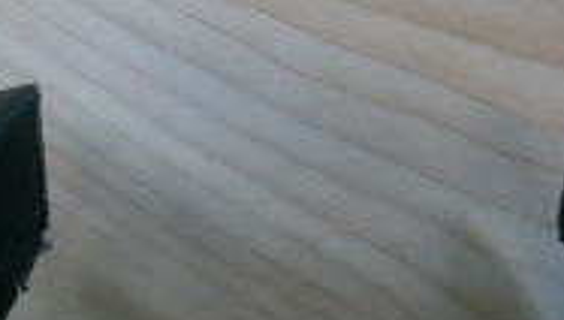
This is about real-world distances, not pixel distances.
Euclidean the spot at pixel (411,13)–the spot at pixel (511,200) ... 44 millimetres.
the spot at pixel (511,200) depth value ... 122 millimetres.
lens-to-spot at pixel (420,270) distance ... 116 millimetres.
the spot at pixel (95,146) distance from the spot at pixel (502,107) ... 79 millimetres.
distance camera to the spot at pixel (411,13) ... 139 millimetres.
